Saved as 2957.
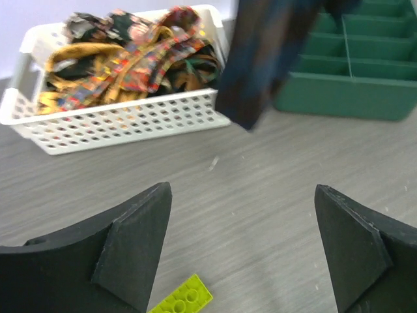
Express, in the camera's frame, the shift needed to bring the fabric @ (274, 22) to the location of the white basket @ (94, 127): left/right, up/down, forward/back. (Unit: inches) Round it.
Left by 9 in, then down by 2 in, then forward by 8 in

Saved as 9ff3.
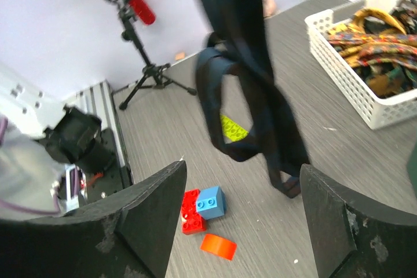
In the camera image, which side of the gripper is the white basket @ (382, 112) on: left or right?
Right

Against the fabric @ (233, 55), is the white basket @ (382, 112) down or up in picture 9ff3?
Down

